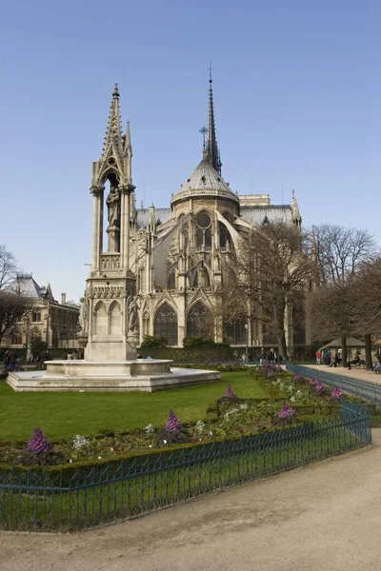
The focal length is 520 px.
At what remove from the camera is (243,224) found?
67.1 metres

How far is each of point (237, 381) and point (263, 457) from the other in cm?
1710

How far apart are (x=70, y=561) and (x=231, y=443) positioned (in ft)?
11.0

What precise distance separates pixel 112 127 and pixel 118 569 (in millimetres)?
19307

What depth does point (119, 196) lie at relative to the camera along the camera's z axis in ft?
70.1

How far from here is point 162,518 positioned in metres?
6.17

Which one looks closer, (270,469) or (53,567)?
(53,567)

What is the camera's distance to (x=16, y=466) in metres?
6.89

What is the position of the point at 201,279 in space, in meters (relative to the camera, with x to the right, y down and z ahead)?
(1.26, -0.71, 60.28)

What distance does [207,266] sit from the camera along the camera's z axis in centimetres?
6159

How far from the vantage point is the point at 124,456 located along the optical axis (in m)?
7.31

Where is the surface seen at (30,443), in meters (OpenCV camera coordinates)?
(-2.18, 2.15, 7.15)

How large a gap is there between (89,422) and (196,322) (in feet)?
143

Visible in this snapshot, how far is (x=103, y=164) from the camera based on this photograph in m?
21.5

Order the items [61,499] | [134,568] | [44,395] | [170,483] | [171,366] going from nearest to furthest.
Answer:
[134,568] → [61,499] → [170,483] → [44,395] → [171,366]

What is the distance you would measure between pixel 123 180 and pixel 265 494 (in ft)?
53.0

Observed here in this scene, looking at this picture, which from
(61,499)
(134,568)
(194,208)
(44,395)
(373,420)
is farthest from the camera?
(194,208)

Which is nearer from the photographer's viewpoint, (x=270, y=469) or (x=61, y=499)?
(x=61, y=499)

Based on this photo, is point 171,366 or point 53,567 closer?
point 53,567

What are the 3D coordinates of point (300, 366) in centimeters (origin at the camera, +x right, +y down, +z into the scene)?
(605, 448, 2877)

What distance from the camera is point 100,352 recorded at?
19.8 m

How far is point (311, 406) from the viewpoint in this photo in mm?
12758

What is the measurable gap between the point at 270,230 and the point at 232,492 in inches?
1440
